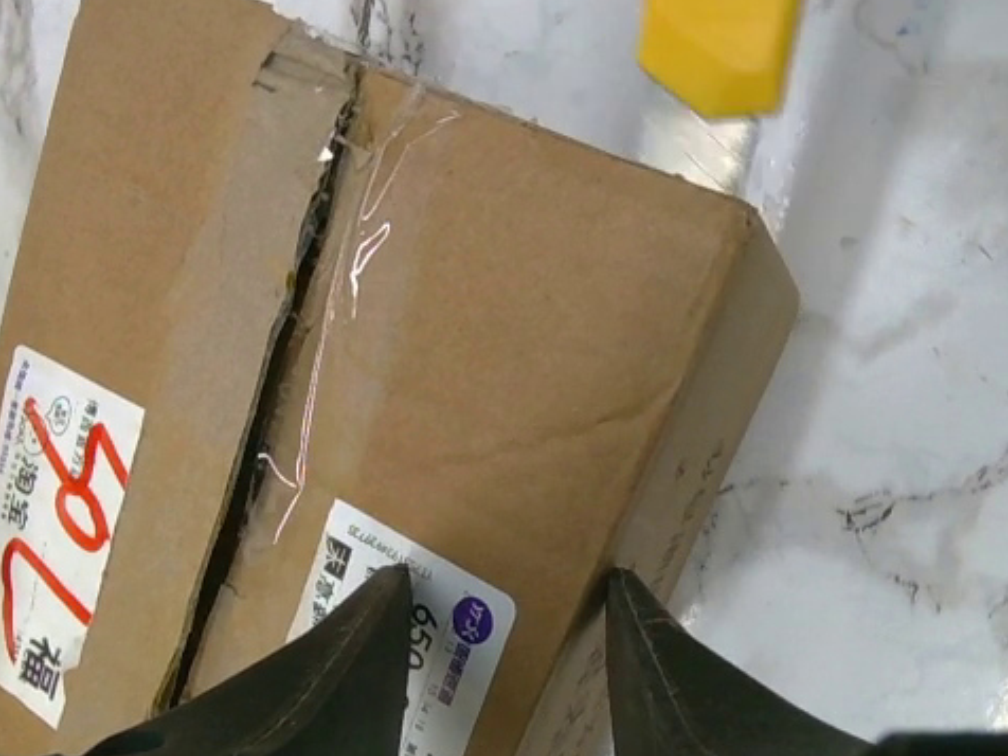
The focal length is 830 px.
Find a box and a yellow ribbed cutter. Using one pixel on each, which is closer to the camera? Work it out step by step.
Box: at (479, 358), depth ≈ 14.0 cm
Yellow ribbed cutter: at (718, 34), depth ≈ 11.6 cm
Comparison: 11.6 < 14.0
Closer: yellow ribbed cutter
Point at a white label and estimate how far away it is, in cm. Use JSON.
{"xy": [64, 443], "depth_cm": 17.3}
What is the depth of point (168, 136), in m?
0.157
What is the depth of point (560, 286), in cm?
13.3
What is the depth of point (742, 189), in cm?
21.1
